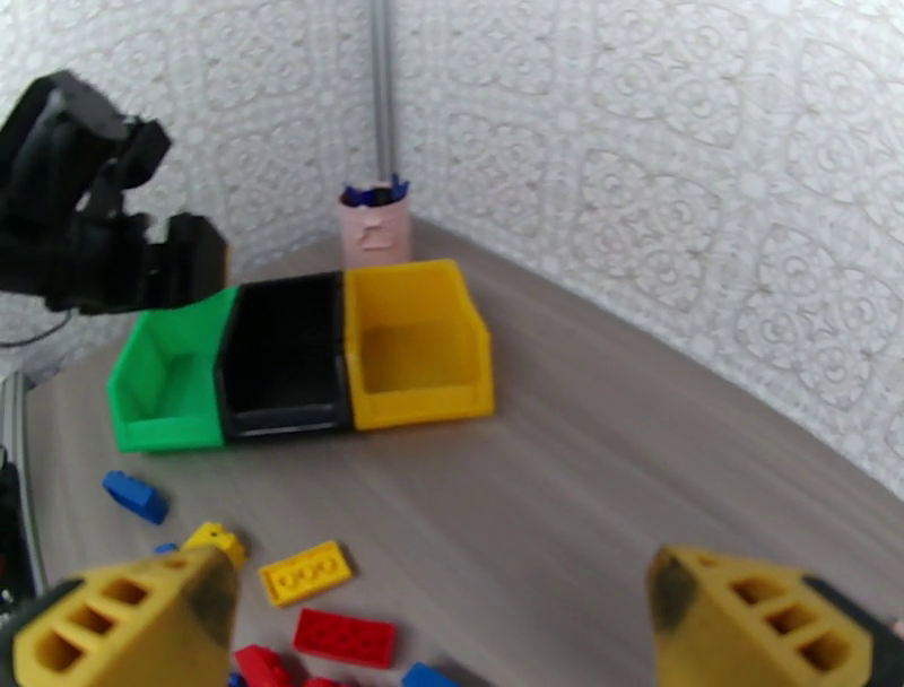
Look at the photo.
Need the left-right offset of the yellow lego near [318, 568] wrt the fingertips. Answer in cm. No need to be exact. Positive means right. -10
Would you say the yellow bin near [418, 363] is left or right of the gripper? left
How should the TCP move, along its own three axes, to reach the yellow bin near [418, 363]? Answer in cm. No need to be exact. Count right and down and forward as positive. (-3, 16, 38)
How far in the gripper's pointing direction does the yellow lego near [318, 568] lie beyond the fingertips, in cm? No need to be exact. 14
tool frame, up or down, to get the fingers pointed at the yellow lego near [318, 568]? down
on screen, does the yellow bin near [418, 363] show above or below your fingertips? above
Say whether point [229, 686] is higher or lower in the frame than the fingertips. lower
